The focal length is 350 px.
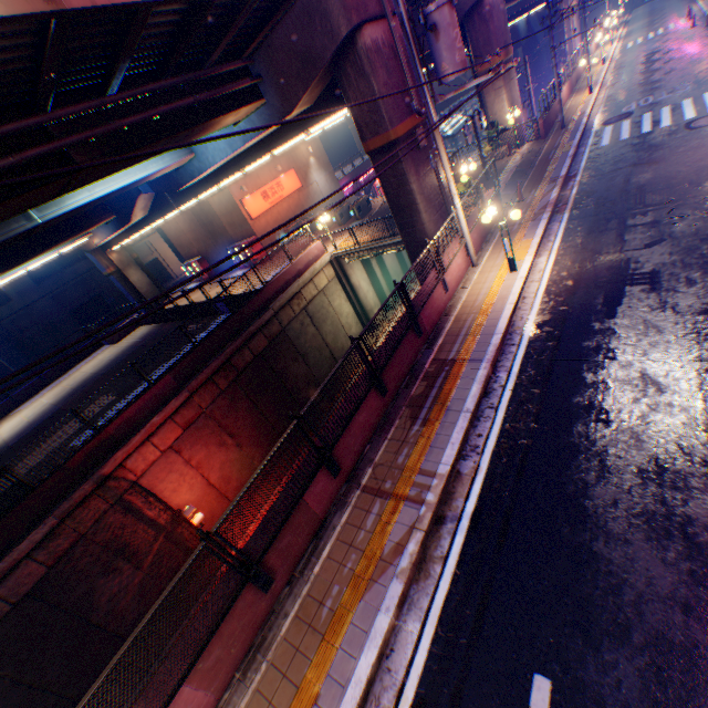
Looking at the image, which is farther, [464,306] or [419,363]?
[464,306]

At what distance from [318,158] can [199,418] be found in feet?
89.7

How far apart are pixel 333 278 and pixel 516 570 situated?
19.6m

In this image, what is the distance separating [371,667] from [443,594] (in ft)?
4.69

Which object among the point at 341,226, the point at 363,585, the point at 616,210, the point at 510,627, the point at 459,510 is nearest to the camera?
the point at 510,627

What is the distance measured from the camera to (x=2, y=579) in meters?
11.2

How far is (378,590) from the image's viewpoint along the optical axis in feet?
18.9

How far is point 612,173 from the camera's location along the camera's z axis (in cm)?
1436

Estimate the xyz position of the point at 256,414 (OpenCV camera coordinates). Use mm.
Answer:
(-5073, 3124, 18344)

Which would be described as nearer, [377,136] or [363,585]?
[363,585]

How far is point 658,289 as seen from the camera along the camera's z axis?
843 centimetres

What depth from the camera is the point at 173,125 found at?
34.3 feet

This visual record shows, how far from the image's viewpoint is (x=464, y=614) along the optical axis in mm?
5199

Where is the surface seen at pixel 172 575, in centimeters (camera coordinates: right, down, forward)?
(-779, 949, 1515)

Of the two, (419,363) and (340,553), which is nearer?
(340,553)

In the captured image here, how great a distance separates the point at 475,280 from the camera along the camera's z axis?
12.1 metres

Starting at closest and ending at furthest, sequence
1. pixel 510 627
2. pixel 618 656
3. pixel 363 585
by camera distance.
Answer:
pixel 618 656 → pixel 510 627 → pixel 363 585

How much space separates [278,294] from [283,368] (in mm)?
4133

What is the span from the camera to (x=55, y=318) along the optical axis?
37.7 m

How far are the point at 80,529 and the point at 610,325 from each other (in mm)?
17816

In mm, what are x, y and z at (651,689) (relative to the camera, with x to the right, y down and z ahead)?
(3292, 3722, 3924)

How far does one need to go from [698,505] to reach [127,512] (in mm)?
16880

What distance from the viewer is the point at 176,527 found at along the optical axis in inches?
602
